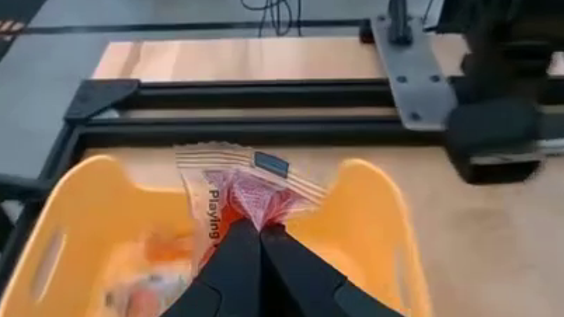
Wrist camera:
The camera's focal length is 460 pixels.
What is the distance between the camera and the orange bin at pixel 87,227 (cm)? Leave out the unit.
28.1
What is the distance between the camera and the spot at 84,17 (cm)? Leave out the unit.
220.2
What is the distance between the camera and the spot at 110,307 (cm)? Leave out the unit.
28.3
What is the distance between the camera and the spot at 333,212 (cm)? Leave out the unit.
30.2
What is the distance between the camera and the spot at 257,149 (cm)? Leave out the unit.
39.3
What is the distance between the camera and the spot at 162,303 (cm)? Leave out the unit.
28.5
